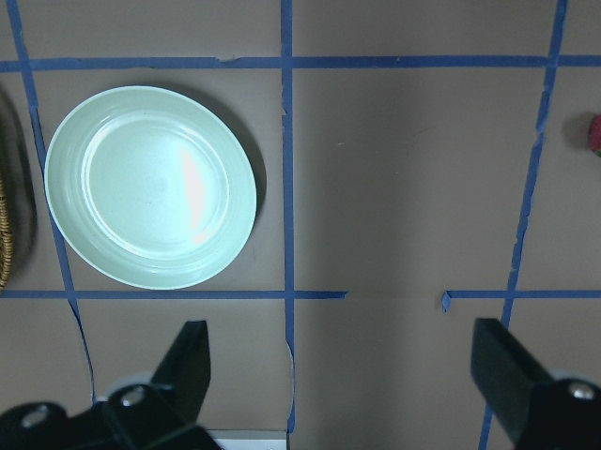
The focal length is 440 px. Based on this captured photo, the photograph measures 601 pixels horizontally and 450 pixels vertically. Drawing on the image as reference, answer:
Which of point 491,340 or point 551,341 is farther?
point 551,341

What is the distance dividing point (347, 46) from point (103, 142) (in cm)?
24.2

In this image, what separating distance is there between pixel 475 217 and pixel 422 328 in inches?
5.46

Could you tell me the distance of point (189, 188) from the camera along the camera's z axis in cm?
42.8

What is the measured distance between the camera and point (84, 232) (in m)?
0.43

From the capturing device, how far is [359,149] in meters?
0.42

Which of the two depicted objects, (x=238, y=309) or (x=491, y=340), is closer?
(x=491, y=340)

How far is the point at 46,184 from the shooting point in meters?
0.41

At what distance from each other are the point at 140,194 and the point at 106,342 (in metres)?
0.19

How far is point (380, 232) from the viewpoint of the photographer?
1.473ft

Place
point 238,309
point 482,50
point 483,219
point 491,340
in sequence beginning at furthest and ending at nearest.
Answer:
point 238,309
point 483,219
point 482,50
point 491,340

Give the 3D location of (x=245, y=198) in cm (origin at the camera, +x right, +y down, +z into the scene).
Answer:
(-6.0, -2.4, 42.1)

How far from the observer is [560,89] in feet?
1.31

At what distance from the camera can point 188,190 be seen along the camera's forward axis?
0.43m

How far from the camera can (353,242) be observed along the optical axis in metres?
0.45

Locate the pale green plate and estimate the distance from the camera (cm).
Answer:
[151,187], 42.8 cm

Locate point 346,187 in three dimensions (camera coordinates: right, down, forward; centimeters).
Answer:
(3.8, -3.6, 43.3)

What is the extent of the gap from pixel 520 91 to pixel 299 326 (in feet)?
1.06
